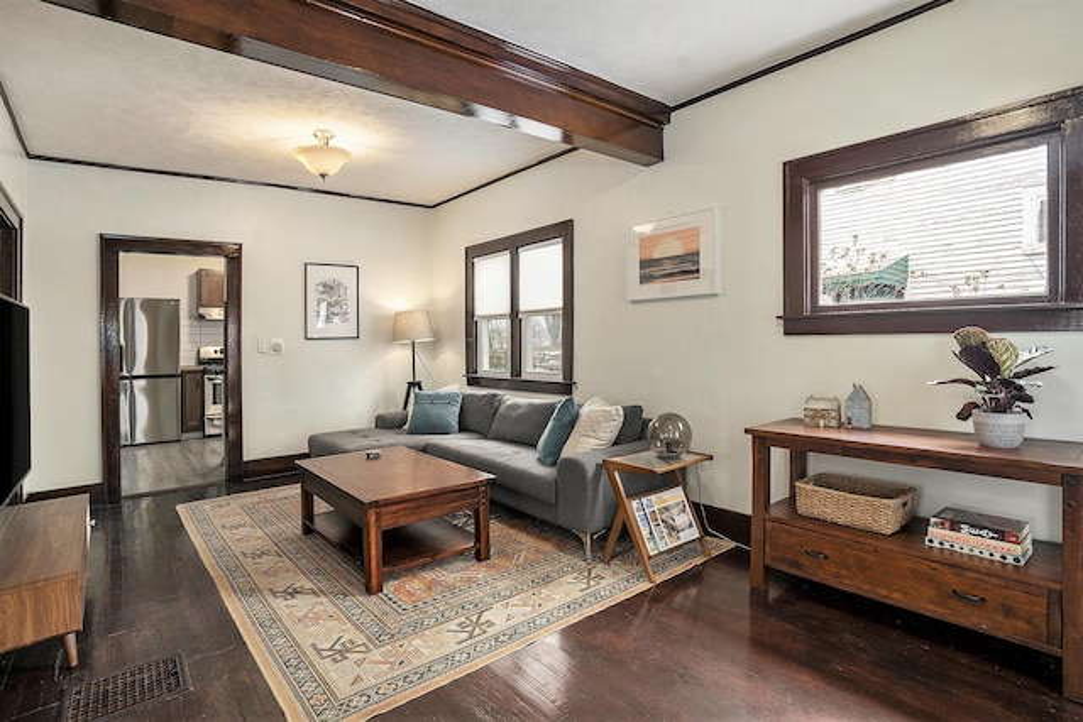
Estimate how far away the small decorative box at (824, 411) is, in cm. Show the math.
Edges: (803, 411), (841, 411)
Physical size ≈ 18.4 cm
Apparent size = 841 - 803 = 38 px
Focal length ≈ 590 px
Depth = focal length × physical size / apparent size = 590 × 18.4 / 38 = 285.7 cm
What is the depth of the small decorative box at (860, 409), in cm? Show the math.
Edges: (857, 383), (858, 428)
Physical size ≈ 21.2 cm
Apparent size = √((858 - 857)² + (428 - 383)²) = 45 px
Depth = focal length × physical size / apparent size = 590 × 21.2 / 45 = 278.0 cm
